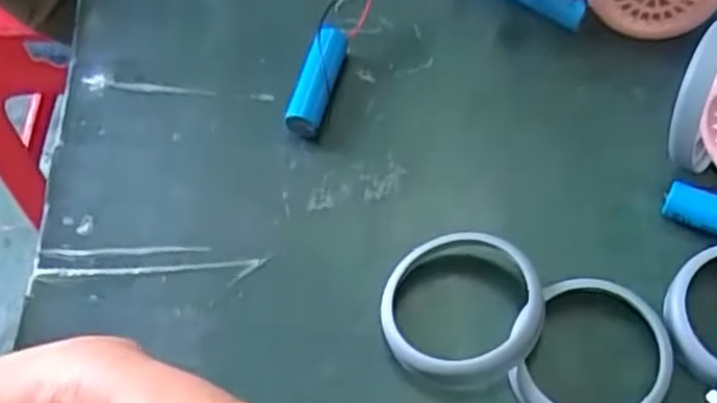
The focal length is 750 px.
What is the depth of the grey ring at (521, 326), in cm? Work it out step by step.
Endpoints: (379, 310), (545, 310)
Physical span ~ 5.9 cm
Apparent span = 545 - 379 = 166 px
Depth = focal length * physical span / apparent span = 750 * 5.9 / 166 = 26.7 cm
